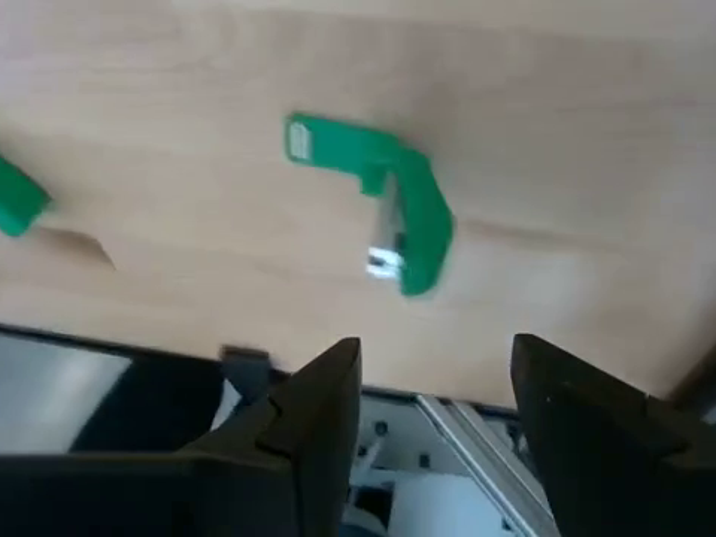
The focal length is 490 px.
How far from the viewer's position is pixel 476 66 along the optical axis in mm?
116

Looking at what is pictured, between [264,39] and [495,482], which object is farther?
[495,482]

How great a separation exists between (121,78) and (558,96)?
0.122 m

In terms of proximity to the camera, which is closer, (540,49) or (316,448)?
(316,448)

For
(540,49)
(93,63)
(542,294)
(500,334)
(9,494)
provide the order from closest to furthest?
1. (9,494)
2. (540,49)
3. (93,63)
4. (542,294)
5. (500,334)

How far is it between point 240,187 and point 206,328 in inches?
4.25

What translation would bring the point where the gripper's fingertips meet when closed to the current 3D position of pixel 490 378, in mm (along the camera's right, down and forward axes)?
(46, 33, 118)

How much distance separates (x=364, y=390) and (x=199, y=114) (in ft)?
0.565

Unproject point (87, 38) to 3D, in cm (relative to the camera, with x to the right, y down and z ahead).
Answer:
(-7.4, -6.3, 13.6)

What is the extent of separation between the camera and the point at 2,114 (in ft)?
0.543

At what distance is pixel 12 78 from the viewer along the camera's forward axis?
0.153 meters

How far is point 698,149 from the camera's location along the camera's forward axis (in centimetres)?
11.7

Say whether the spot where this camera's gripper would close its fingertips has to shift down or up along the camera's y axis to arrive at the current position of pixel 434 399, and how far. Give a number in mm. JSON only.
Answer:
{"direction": "down", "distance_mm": 50}

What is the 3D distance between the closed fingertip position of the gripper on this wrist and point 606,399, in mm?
43

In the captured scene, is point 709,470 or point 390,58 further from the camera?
point 390,58

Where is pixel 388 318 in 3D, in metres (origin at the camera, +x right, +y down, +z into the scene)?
(0.013, 0.021, 0.207)

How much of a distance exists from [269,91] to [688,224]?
127mm

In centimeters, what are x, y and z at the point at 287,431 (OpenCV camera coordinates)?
(-0.9, 2.1, 6.3)

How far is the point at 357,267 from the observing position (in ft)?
0.608

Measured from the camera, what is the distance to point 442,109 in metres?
0.126

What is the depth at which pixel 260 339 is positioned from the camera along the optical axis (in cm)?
24.5

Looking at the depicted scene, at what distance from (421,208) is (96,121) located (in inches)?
4.41

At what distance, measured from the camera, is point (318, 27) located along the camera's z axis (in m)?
0.118

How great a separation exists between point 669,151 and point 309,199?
10.6 centimetres

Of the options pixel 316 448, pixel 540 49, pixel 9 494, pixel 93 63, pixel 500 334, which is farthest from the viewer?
pixel 500 334

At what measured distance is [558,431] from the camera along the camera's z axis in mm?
80

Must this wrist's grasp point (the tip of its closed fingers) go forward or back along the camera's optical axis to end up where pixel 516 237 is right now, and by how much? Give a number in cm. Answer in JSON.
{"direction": "forward", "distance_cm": 4.7}
